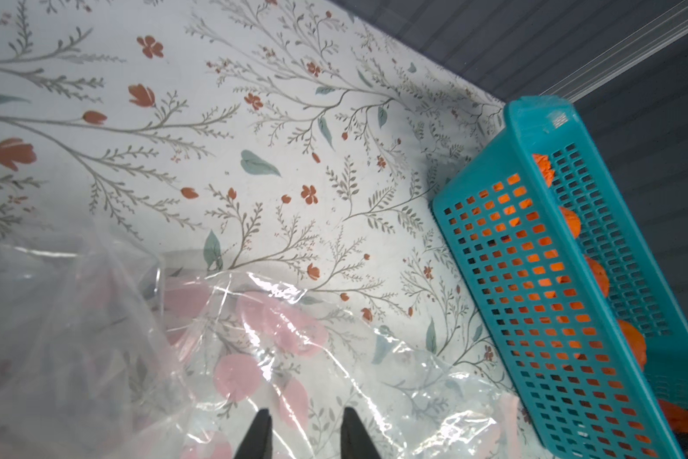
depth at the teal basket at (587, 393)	244 mm.
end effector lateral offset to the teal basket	Right: 236 mm.
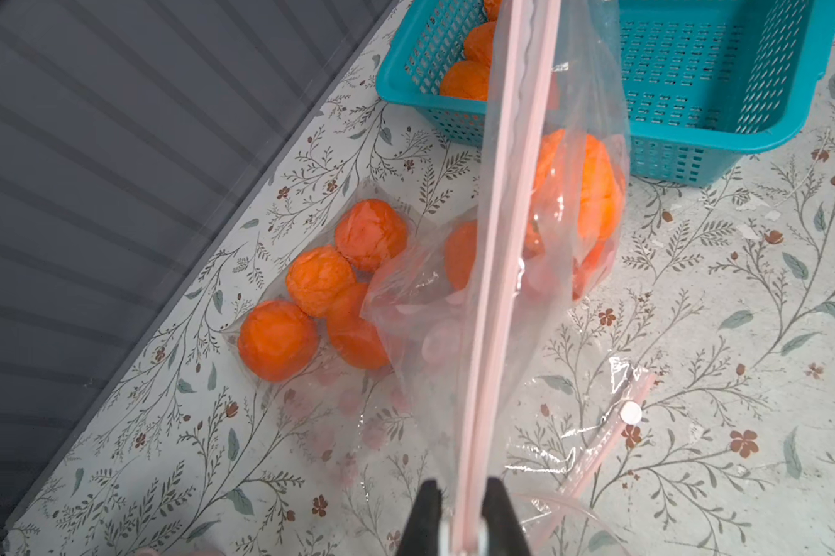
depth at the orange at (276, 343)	390 mm.
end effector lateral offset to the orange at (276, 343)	Left: 168 mm.
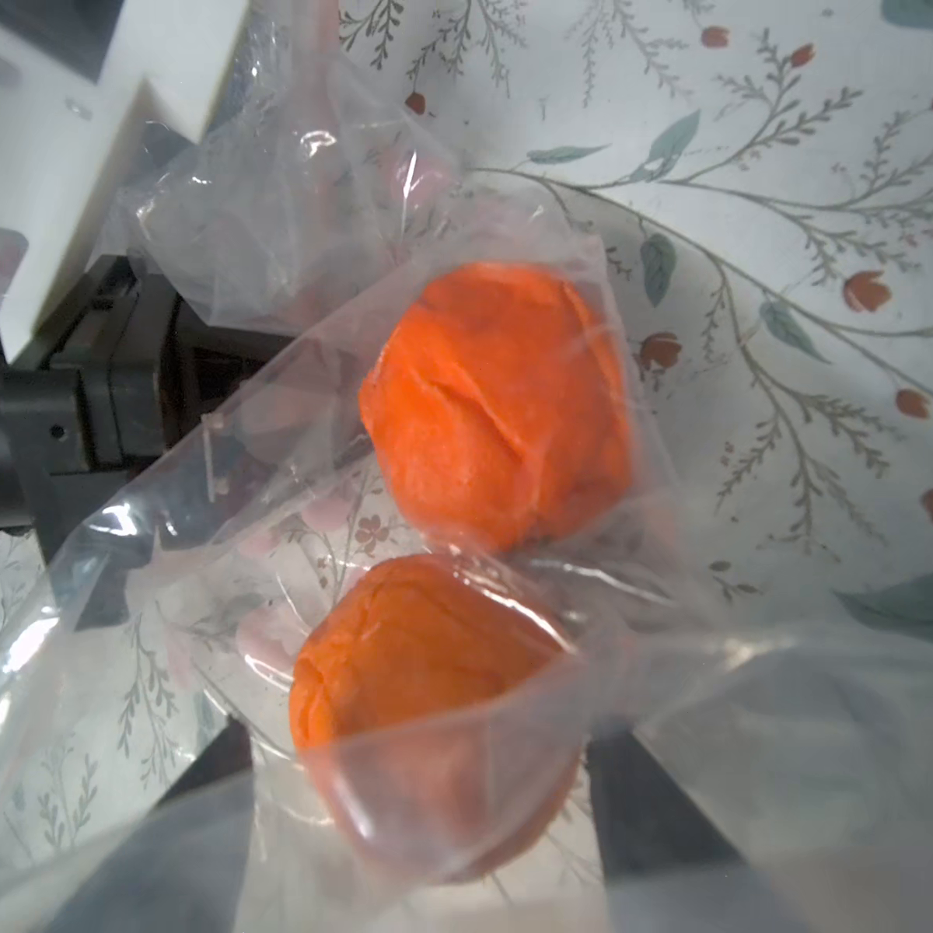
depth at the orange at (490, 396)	117 mm.
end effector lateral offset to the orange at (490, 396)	Right: 13 mm.
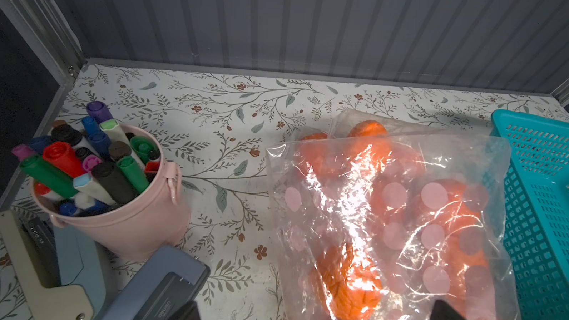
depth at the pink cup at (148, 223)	229 mm.
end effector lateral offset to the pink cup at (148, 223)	Left: 158 mm.
